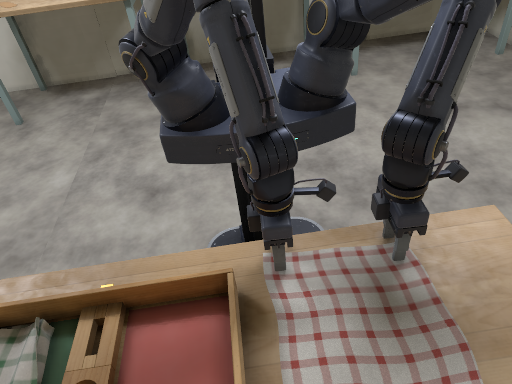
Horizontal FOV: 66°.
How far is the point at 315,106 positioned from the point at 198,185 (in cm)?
145.0

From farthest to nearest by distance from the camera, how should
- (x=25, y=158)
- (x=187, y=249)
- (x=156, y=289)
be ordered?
(x=25, y=158), (x=187, y=249), (x=156, y=289)

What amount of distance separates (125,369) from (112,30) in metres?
3.46

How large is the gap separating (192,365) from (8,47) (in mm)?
3819

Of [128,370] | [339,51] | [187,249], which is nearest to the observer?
[128,370]

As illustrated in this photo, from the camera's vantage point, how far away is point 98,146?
2.71m

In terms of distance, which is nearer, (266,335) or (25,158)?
(266,335)

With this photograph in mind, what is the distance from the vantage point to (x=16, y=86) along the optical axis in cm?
363.4

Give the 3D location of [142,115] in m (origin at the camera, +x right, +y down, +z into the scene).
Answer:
(-0.867, -0.584, 2.995)

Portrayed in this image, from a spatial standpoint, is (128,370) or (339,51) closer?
(128,370)

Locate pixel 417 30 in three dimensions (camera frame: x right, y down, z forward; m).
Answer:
(1.528, -1.528, 3.712)

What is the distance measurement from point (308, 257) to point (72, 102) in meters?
3.21

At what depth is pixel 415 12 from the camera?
360.5cm

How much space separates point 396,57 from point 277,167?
3212mm

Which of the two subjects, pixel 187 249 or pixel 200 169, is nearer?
pixel 187 249

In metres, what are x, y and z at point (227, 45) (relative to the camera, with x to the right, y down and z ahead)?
(-0.038, -0.195, 0.522)

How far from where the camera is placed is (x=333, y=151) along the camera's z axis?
2.38 m

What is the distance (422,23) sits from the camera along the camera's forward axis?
12.060 ft

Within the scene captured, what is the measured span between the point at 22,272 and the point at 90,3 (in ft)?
5.83

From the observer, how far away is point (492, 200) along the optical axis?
1.92 metres

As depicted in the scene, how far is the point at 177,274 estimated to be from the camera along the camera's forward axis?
0.72m

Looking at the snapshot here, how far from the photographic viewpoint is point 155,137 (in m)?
2.72

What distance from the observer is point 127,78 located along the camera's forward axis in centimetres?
359.0
